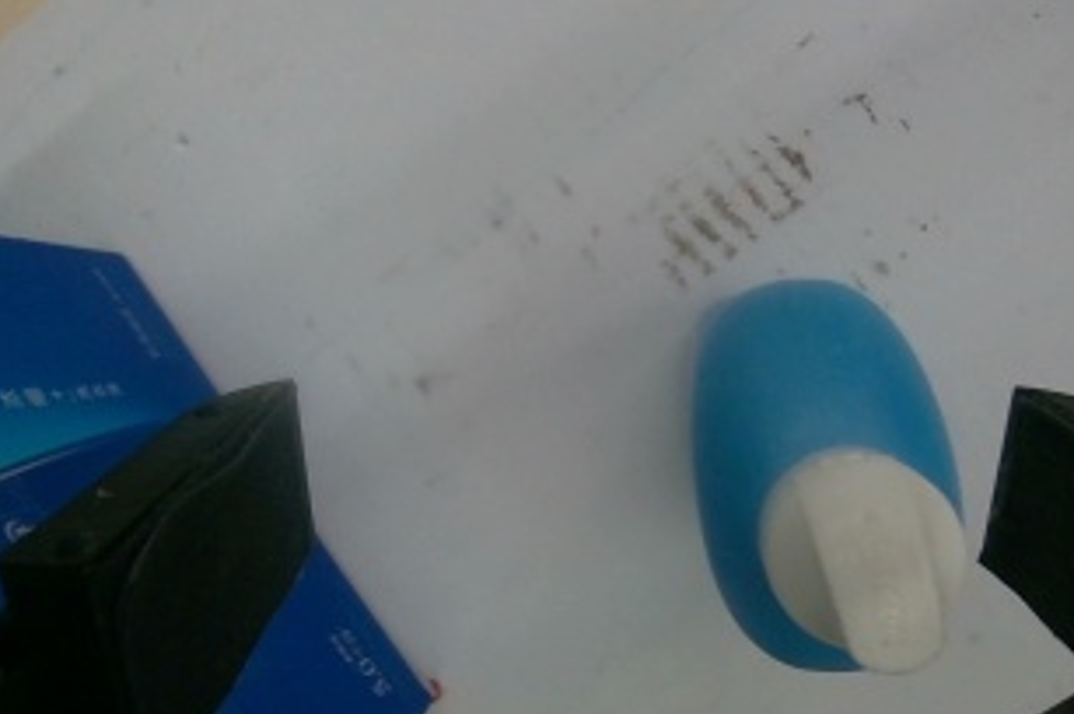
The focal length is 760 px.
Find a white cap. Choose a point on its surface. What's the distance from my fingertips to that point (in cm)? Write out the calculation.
Where the fingertips would meet: pixel (636, 404), depth ≈ 11.2 cm
White cap: pixel (862, 530), depth ≈ 12.3 cm
Ahead = object depth - fingertip depth = 12.3 - 11.2 = 1.1 cm
Right of the fingertips ≈ 3.8 cm
Down from the fingertips ≈ 2.1 cm
Total distance = √(ahead² + right² + down²) = √(1.1² + 3.8² + 2.1²) = 4.5 cm
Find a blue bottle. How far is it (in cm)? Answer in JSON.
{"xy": [827, 477], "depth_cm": 13.1}
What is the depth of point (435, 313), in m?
0.33
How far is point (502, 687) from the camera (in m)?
0.33
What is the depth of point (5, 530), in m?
0.21
